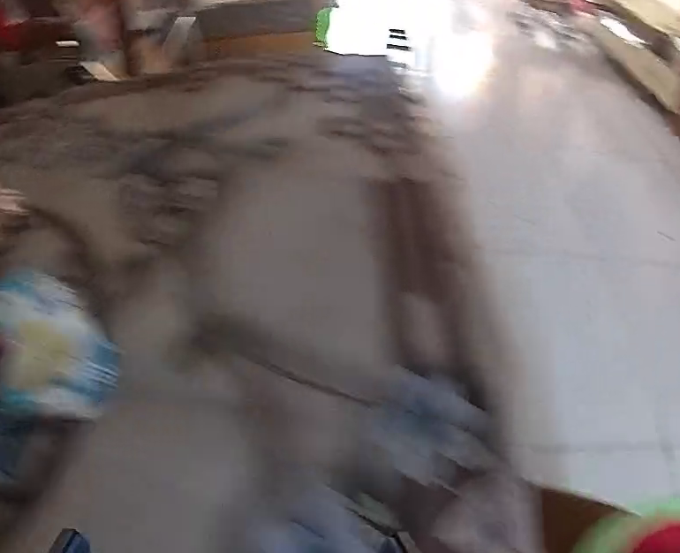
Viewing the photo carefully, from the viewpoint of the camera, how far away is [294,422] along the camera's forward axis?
28.2 cm

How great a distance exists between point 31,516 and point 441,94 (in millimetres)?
2232

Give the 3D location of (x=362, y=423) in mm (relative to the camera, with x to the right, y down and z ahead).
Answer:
(13, 77, 281)

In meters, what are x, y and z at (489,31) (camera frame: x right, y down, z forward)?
(0.895, -1.428, 2.813)

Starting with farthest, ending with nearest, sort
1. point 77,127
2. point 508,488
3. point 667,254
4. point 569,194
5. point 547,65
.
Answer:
point 547,65 > point 569,194 > point 667,254 > point 77,127 > point 508,488

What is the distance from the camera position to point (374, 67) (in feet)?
1.941

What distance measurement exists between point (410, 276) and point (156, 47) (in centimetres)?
148.8

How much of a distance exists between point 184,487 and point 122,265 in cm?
18.6

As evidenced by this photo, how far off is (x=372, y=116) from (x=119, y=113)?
274mm

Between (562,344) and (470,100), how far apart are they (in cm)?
126.5

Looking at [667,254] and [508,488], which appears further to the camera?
[667,254]

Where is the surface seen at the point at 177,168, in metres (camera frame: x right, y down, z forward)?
(-0.138, -0.100, 0.460)

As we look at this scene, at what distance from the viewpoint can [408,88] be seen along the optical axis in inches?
21.75

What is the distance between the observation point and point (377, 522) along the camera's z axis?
24.2 cm

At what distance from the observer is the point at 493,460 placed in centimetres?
26.6

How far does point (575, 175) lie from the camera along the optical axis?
1793mm

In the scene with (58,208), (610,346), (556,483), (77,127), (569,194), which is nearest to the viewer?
(58,208)

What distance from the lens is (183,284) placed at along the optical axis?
1.171 ft

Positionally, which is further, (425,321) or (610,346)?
(610,346)

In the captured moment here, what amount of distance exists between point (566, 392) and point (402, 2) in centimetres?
280.0

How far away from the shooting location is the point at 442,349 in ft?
1.034

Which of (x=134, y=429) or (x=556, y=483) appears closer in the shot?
(x=134, y=429)

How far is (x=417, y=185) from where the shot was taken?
1.405 ft
